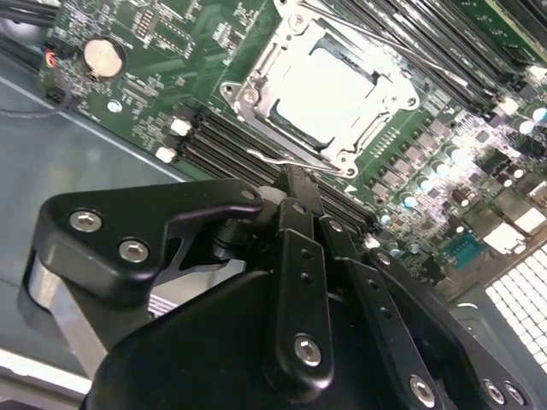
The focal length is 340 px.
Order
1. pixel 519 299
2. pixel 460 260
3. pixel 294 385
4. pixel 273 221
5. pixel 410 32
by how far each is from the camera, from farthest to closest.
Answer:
pixel 460 260 → pixel 519 299 → pixel 410 32 → pixel 273 221 → pixel 294 385

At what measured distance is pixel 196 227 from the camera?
96 mm

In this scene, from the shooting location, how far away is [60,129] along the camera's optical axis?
202mm

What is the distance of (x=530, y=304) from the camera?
20.4 centimetres

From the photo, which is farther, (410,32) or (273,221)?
(410,32)

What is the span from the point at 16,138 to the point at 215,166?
0.384 ft

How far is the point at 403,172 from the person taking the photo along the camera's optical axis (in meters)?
0.228

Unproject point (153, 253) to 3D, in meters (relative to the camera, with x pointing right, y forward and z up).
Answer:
(-0.026, 0.073, -0.011)

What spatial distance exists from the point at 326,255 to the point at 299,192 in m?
0.038

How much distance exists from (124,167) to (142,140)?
0.021 metres

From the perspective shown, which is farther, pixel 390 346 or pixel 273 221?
pixel 273 221

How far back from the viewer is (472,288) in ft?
0.790

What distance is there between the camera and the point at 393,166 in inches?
8.76

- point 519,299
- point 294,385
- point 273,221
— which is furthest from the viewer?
point 519,299

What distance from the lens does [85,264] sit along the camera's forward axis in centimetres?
6.6

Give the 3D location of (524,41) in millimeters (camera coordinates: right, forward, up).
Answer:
(122, 162, 79)

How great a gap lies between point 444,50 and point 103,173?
22.0 centimetres

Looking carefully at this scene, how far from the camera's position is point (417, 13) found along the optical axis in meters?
0.180

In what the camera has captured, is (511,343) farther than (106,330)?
Yes

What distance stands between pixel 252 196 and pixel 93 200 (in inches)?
1.96

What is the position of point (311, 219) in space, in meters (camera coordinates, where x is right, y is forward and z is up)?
(0.014, 0.121, -0.006)

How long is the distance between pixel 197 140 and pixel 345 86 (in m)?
0.096

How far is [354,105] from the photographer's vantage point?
20.0 cm
